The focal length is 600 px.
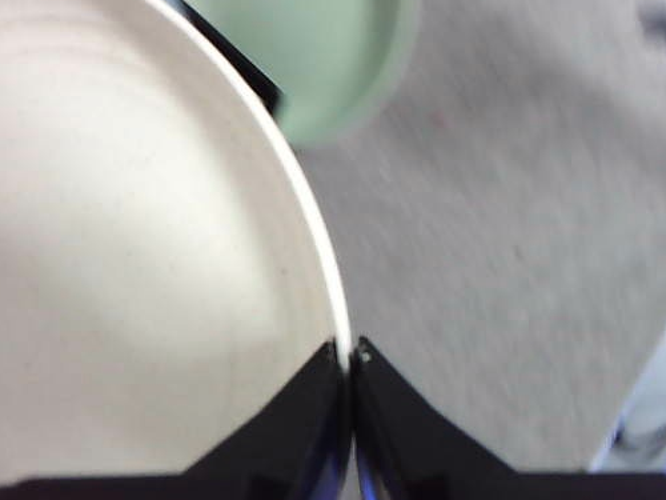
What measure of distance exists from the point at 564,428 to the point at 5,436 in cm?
35.1

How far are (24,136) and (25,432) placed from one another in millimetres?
81

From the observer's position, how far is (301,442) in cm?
8.8

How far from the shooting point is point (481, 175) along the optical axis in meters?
0.49

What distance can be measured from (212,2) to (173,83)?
310 mm

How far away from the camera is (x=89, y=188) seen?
15.9 cm

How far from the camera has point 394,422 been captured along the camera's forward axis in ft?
0.30

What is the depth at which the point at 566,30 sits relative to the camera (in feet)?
2.00

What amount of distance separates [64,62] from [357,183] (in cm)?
32.0

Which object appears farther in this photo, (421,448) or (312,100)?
(312,100)

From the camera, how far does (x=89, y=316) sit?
164mm

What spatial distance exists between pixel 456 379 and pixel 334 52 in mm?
230

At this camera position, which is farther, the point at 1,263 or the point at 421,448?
the point at 1,263

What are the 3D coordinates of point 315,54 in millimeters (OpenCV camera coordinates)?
(-12, -129, 397)

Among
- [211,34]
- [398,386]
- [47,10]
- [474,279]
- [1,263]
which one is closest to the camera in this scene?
[398,386]

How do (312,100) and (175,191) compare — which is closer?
(175,191)

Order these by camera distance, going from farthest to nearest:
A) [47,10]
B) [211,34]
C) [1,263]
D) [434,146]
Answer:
[434,146], [211,34], [1,263], [47,10]

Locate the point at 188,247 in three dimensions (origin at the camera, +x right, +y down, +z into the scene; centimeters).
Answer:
(-3.6, -0.1, 15.3)

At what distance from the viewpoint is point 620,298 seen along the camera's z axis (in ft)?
1.55

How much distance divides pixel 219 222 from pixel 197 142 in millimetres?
20

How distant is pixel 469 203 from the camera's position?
0.48 meters

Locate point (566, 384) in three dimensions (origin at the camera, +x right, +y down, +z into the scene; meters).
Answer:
(0.165, 0.095, 0.427)

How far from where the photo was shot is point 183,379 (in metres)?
0.16
